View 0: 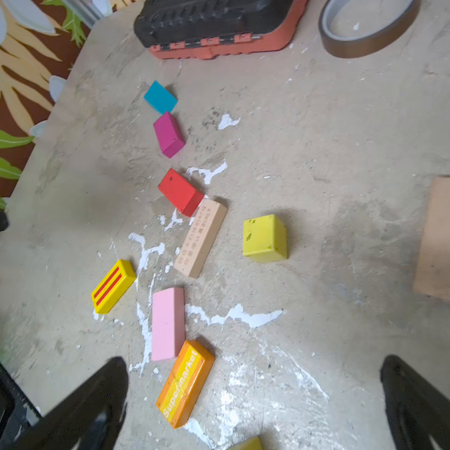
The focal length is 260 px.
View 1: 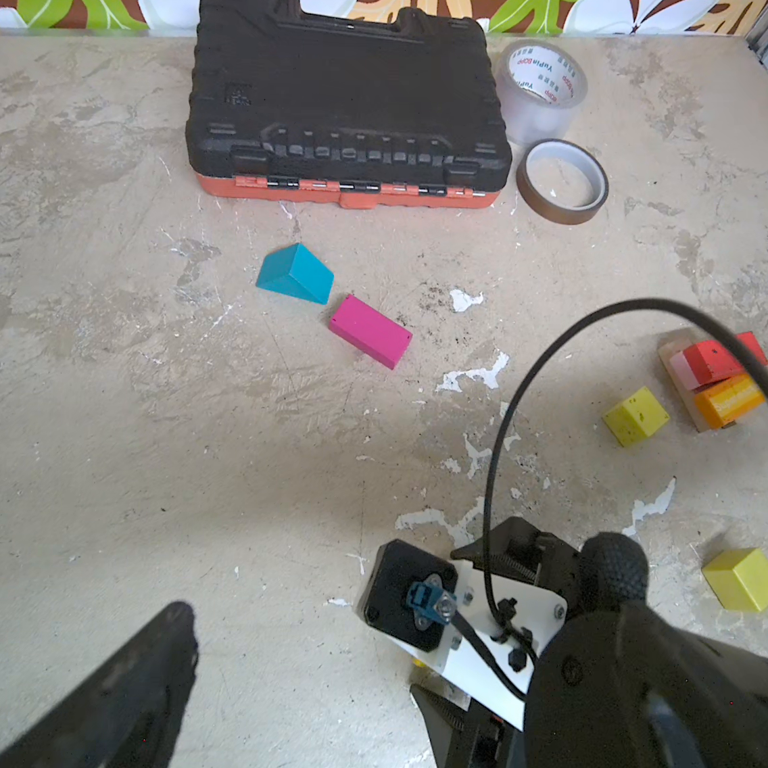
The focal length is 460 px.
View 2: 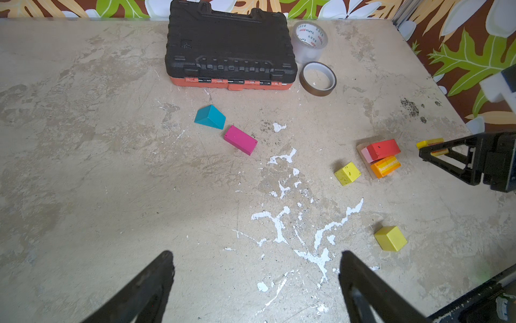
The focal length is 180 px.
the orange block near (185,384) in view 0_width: 0.031 m
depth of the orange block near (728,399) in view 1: 0.369 m
